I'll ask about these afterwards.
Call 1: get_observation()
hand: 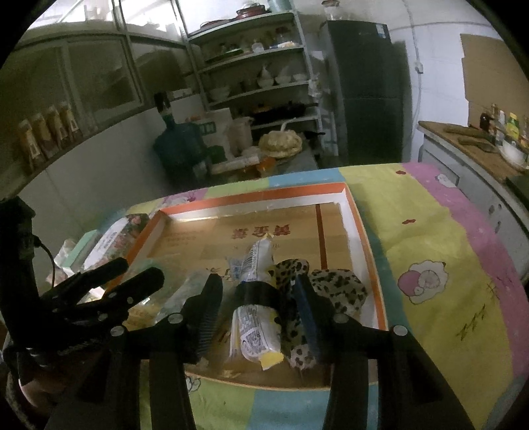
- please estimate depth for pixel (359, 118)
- 140.9 cm
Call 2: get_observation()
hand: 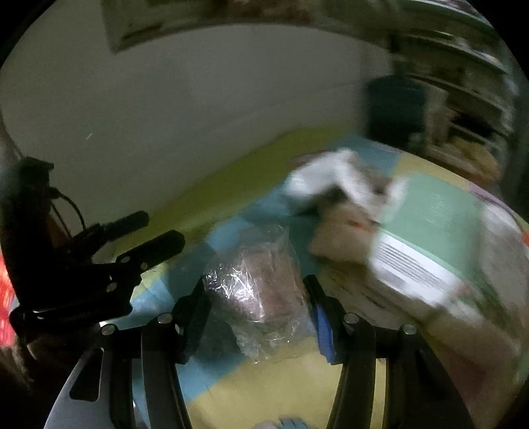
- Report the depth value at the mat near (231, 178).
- 30.5 cm
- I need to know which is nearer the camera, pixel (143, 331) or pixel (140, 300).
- Pixel (143, 331)
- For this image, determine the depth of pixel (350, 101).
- 56.4 cm
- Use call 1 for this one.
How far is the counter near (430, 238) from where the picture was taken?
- 17.4 cm
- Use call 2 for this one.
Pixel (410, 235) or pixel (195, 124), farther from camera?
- Pixel (195, 124)
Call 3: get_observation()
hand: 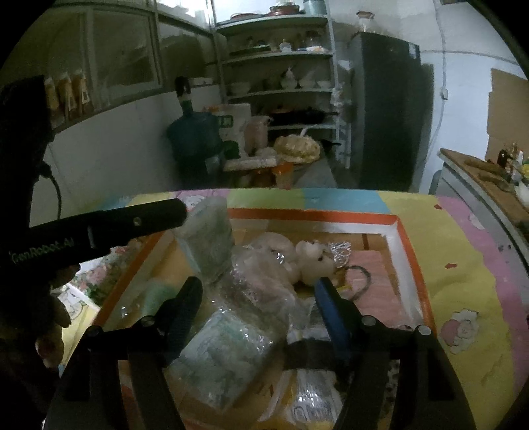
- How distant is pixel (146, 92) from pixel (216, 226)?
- 100.1 cm
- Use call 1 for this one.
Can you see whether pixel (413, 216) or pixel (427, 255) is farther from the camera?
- Pixel (413, 216)
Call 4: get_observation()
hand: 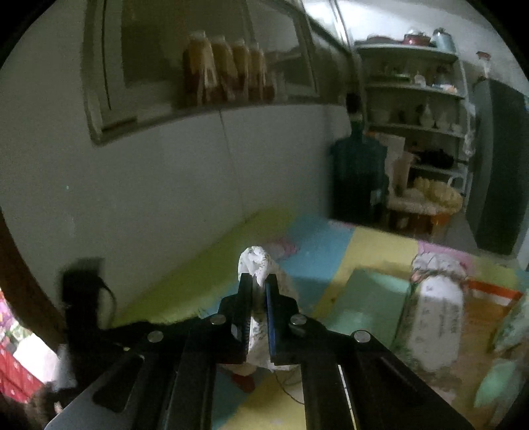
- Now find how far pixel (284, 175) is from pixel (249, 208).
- 18.0 cm
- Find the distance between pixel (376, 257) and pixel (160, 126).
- 41.2 cm
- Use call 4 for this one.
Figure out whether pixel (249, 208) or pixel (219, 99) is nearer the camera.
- Pixel (219, 99)
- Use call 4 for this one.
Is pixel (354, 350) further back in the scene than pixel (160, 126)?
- No
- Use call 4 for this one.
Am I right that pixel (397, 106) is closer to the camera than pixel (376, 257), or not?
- No
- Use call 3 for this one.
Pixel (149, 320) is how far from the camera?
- 7.0 cm
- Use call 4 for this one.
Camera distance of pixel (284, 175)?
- 59.7 cm
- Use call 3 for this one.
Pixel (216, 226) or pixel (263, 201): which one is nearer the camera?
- Pixel (216, 226)
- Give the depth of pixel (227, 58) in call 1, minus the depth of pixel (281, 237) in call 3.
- 112.8 cm
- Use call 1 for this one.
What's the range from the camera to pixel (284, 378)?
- 12.3 cm
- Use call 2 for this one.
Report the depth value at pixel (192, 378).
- 11.3 cm
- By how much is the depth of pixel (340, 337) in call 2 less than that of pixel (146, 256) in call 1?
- 20.9 cm
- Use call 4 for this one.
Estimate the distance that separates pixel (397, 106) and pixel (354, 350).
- 208.8 cm
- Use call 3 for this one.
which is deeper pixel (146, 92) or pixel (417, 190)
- Pixel (417, 190)
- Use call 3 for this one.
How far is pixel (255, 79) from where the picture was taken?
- 158.8 cm
